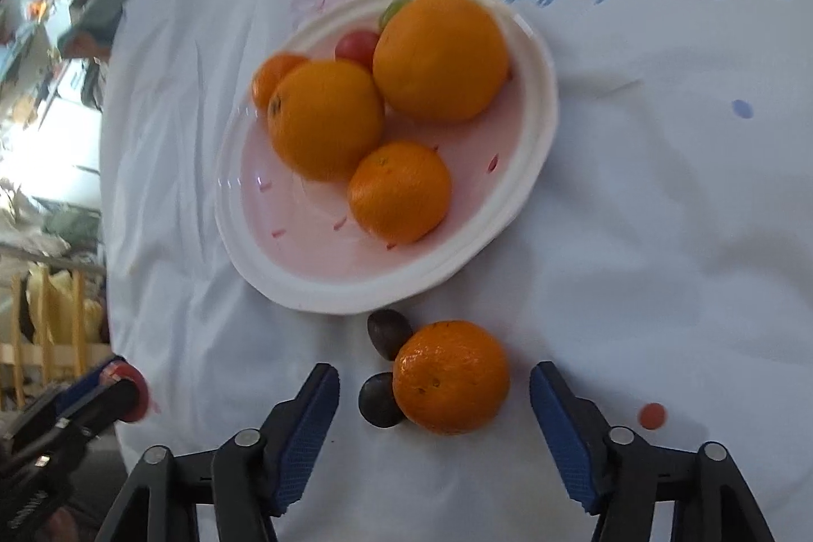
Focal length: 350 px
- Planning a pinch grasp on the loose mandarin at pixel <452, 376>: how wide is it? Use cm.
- I'd estimate 4.2 cm.
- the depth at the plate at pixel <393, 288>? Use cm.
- Estimated at 13.4 cm.
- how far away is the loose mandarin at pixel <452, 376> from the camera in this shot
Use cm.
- Estimated at 11.3 cm.
